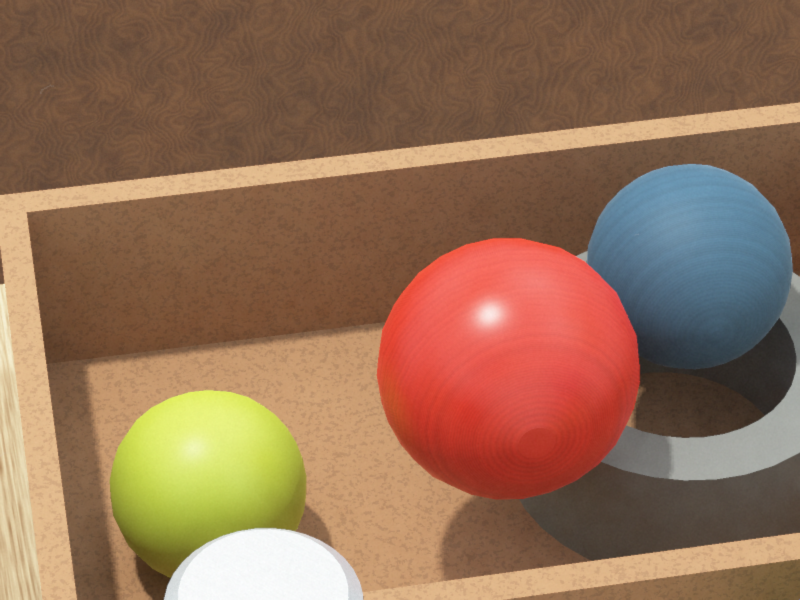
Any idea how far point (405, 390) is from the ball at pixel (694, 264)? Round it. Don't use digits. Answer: Four inches
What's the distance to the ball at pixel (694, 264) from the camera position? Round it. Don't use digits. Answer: Thirty-five inches
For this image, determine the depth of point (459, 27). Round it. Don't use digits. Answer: Fifty-seven inches
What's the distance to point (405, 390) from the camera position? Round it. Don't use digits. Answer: Thirty-four inches
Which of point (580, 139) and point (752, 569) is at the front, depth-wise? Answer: Point (752, 569)
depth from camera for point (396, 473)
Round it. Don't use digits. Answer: Thirty-eight inches
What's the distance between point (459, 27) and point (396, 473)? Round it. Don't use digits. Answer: Twenty-one inches
